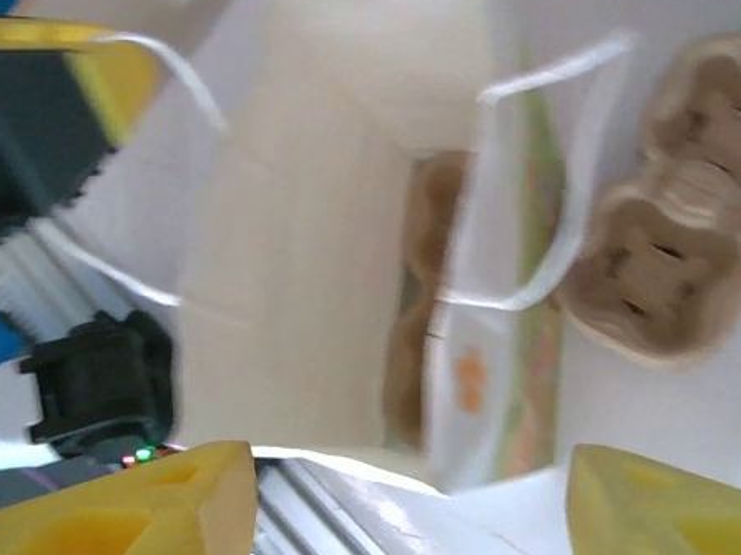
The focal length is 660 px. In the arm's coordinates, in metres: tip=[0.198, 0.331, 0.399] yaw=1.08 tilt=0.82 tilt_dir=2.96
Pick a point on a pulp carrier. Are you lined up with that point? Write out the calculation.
Pulp carrier: at (411, 326)
Spot straight below the gripper: (583, 454)
Offset right in the picture: about -0.106 m
Offset up in the picture: about 0.083 m
Picture right, in the arm's axes = (cos(yaw), sin(yaw)) = (cos(1.08), sin(1.08)) = (0.471, 0.882)
Picture up, in the arm's axes = (-sin(yaw), cos(yaw)) = (-0.882, 0.471)
Move = offset right * picture right + offset up * picture up = -0.106 * (0.471, 0.882) + 0.083 * (-0.882, 0.471) = (-0.123, -0.054) m
Goal = tip + move = (0.198, 0.331) + (-0.123, -0.054) = (0.075, 0.277) m
Length of the move = sqrt((-0.123)^2 + (-0.054)^2) = 0.134 m
Lined up (within 0.02 m)? 0.134 >= 0.02, so no
